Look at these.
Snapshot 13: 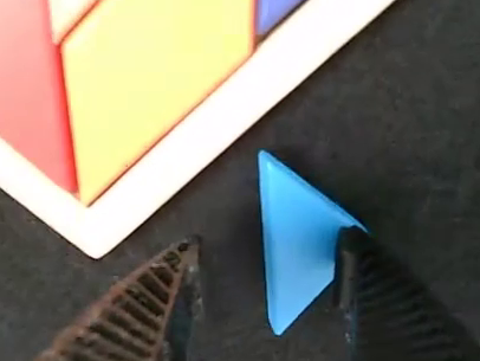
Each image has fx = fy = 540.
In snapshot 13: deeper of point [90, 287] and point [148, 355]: point [90, 287]
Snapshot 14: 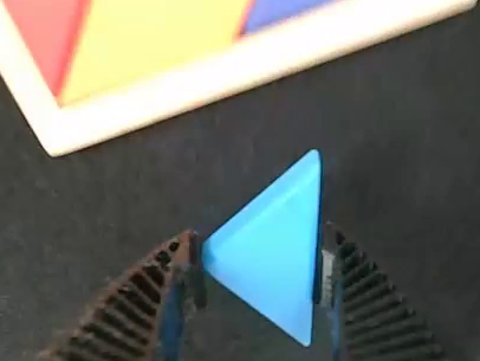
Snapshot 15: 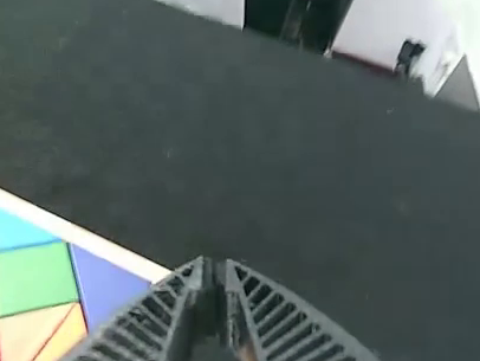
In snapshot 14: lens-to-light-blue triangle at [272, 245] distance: 12.7 cm
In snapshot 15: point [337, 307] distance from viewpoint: 28.7 cm
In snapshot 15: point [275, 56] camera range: 43.4 cm
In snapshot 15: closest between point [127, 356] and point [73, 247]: point [127, 356]
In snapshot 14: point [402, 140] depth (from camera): 16.5 cm
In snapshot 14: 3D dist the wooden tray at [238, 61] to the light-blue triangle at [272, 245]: 5.8 cm
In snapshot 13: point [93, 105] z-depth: 11.2 cm
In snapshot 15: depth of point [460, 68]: 181.7 cm
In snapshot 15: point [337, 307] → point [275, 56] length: 22.5 cm
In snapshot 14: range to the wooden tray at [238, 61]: 15.6 cm
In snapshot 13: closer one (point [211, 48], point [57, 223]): point [211, 48]
